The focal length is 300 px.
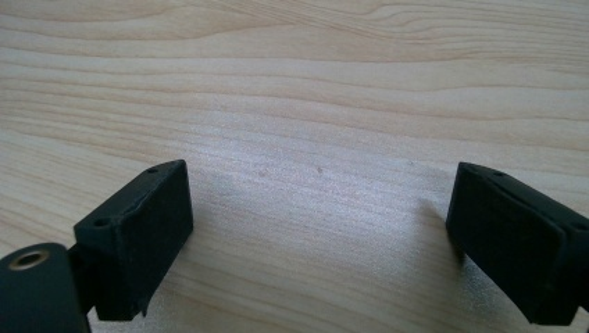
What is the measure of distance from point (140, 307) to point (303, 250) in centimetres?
4.8

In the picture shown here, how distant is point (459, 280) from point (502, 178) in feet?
0.116

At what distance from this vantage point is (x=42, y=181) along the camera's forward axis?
0.347 feet

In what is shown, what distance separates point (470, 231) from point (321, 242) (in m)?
0.042

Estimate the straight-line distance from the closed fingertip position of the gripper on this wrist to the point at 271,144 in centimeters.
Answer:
2.4

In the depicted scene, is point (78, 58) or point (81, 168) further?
point (78, 58)

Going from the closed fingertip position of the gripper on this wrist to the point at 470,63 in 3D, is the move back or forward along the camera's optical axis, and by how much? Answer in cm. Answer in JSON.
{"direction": "forward", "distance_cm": 1.9}

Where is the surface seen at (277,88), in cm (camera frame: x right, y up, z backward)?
(-0.7, 3.3, -12.4)

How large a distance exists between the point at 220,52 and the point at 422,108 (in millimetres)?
90

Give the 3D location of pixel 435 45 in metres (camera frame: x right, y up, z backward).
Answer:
(0.064, 0.055, -0.136)

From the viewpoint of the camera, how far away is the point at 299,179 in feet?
0.348

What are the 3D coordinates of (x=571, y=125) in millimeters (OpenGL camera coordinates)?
(109, 16, -117)

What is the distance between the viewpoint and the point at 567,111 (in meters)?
0.120

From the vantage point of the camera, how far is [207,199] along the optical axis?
10.3cm

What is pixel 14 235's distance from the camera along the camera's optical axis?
0.097m

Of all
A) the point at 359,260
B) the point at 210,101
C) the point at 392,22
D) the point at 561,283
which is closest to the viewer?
the point at 561,283

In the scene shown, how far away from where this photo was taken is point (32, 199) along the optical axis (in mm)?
103

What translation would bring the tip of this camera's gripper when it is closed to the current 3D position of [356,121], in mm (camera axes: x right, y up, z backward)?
(15, 26, -5)

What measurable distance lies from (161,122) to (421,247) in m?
0.104

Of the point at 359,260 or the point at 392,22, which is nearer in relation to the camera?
the point at 359,260

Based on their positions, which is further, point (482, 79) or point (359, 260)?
point (482, 79)

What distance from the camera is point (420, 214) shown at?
0.101 metres

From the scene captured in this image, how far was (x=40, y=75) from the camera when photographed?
127 millimetres

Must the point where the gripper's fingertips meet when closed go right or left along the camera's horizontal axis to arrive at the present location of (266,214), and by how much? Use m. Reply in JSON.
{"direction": "left", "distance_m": 0.018}

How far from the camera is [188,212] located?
0.297ft

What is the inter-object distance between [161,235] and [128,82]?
0.272ft

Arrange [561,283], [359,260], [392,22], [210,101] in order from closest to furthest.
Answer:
[561,283]
[359,260]
[210,101]
[392,22]
